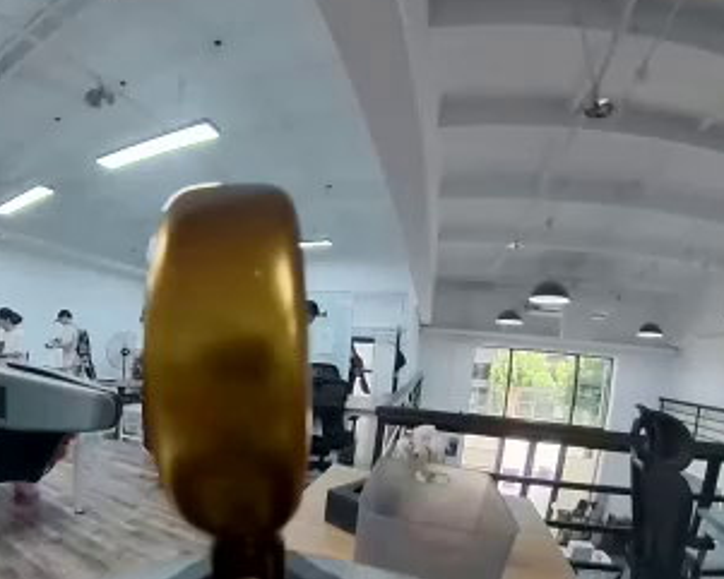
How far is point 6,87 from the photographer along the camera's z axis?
7.311ft

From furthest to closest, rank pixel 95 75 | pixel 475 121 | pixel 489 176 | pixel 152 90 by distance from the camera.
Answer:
1. pixel 489 176
2. pixel 475 121
3. pixel 152 90
4. pixel 95 75

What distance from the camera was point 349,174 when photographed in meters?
4.913

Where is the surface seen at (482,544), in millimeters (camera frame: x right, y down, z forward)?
(196, 351, 451)

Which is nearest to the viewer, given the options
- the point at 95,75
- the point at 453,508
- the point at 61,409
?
the point at 61,409

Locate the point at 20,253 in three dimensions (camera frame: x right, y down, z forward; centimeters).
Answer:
(-486.1, -84.8, 391.7)

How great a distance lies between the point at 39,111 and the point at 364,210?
448.3 cm

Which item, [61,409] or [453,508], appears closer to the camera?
[61,409]

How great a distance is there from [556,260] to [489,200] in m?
2.584

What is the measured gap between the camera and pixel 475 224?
600.1 centimetres

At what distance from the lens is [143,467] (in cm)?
262.4

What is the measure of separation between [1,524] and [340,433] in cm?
265.4

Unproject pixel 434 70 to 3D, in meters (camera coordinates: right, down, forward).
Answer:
(0.699, -1.937, 3.228)

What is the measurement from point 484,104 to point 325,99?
5.044 feet

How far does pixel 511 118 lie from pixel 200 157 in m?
3.433

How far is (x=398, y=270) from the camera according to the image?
20.208 feet

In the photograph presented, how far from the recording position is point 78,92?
265.9 cm

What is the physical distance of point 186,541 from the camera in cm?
161.3

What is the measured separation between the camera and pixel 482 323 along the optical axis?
730.2 cm

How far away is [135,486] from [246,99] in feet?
12.097

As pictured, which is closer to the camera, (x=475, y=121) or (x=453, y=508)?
(x=453, y=508)

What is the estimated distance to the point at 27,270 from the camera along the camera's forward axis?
399.9 cm
